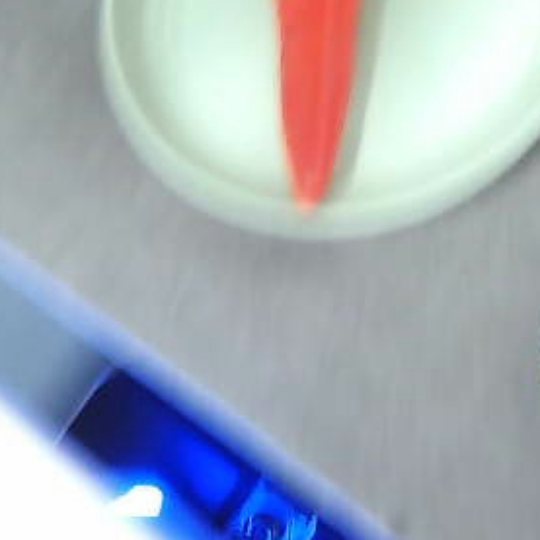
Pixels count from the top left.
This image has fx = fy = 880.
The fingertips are 0.214 m off the tabletop.
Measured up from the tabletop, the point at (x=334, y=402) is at 0.000 m.
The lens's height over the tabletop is 0.345 m.
